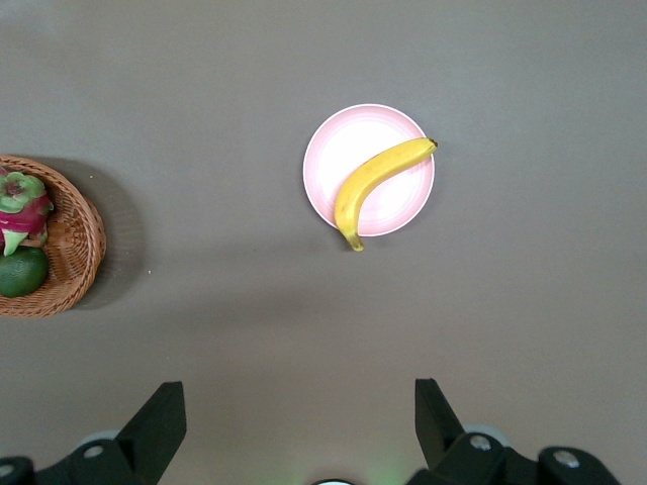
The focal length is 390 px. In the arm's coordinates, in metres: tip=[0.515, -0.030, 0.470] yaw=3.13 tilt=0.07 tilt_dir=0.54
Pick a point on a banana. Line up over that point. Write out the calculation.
Banana: pixel (400, 157)
Spot straight below the gripper: (333, 237)
Offset right in the image ≈ 0.098 m
Offset up in the image ≈ 0.119 m
Image right, in the arm's axes = (cos(yaw), sin(yaw)) = (cos(3.13), sin(3.13)) = (-1.000, 0.012)
Image up, in the arm's axes = (-sin(yaw), cos(yaw)) = (-0.012, -1.000)
Move = offset right · image right + offset up · image up = 0.098 · (-1.000, 0.012) + 0.119 · (-0.012, -1.000) = (-0.099, -0.118) m
Target = tip + move = (0.515, -0.030) + (-0.099, -0.118) = (0.416, -0.148) m
Distance to move = √((-0.099)² + (-0.118)²) = 0.154 m
Already lined up (within 0.02 m)? 0.154 ≥ 0.02, so no
